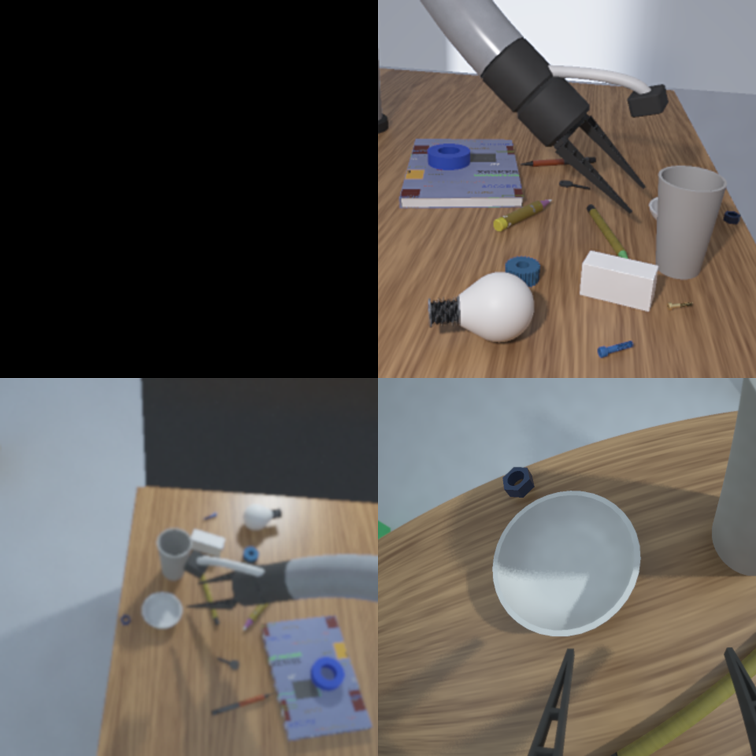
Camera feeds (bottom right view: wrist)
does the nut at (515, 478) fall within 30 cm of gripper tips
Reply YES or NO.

YES

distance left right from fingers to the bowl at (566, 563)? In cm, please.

left 4.2 cm

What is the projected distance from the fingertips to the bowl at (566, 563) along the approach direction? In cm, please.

6.6 cm

